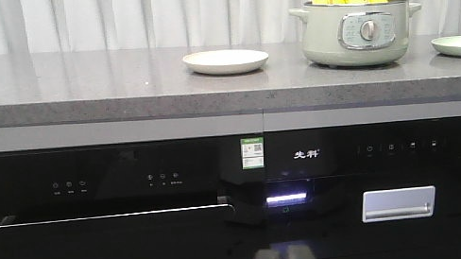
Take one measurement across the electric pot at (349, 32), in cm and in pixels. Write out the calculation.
Real span ≈ 23.1 cm
Endpoints: (303, 35), (408, 30)
Span in the image = √((408 − 303)² + (35 − 30)²) = 105 px
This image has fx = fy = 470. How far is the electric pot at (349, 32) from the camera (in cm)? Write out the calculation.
Depth = focal length × real span ÷ span in the image = 470 × 23.1 ÷ 105 = 103.4 cm
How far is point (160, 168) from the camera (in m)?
0.932
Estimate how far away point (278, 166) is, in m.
0.971
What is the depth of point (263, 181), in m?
0.978
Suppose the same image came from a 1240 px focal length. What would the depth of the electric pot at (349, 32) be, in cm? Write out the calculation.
Depth = focal length × real span ÷ span in the image = 1240 × 23.1 ÷ 105 = 272.8 cm
